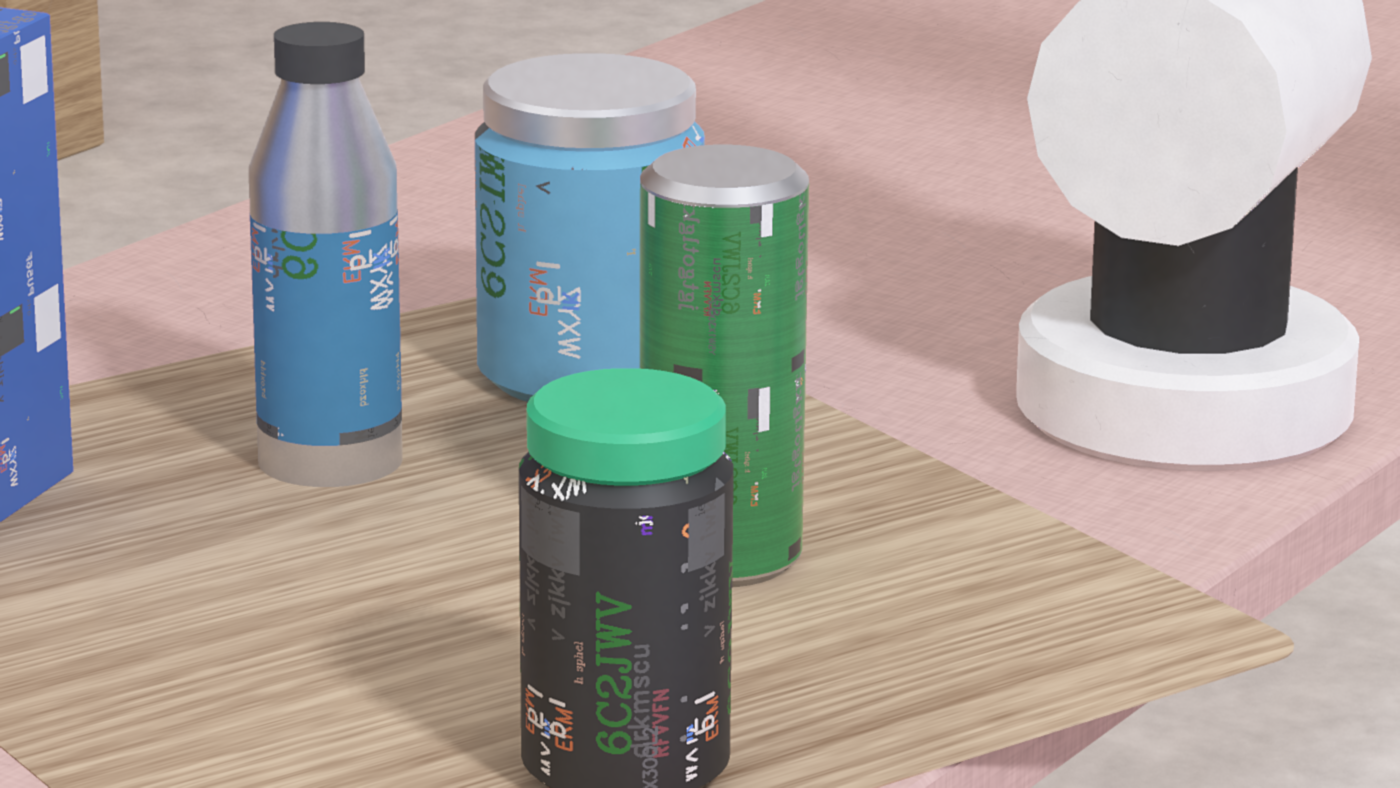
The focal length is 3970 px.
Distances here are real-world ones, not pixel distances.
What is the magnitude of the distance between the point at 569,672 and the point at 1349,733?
1832mm

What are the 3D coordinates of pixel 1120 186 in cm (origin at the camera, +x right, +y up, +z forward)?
(14.3, 7.0, 134.6)

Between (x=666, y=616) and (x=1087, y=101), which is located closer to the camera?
(x=666, y=616)

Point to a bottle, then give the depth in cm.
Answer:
(325,269), 131.6 cm

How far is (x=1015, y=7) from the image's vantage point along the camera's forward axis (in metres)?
1.926

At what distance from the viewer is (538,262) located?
139.1cm

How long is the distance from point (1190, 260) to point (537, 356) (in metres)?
0.232

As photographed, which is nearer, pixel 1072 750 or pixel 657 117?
pixel 1072 750

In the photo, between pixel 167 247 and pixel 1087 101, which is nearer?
pixel 1087 101

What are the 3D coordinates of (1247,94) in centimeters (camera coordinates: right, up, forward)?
(18.1, 9.9, 131.5)

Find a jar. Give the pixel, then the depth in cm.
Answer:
[567,210], 138.1 cm

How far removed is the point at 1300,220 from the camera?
1623 mm

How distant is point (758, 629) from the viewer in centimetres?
123.8

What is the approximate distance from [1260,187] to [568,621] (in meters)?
0.344

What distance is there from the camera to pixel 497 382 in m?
1.420

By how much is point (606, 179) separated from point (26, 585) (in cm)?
25.3

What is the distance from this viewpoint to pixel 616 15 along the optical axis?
15.236ft

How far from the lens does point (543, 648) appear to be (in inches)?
43.63

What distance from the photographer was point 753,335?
1.235 metres
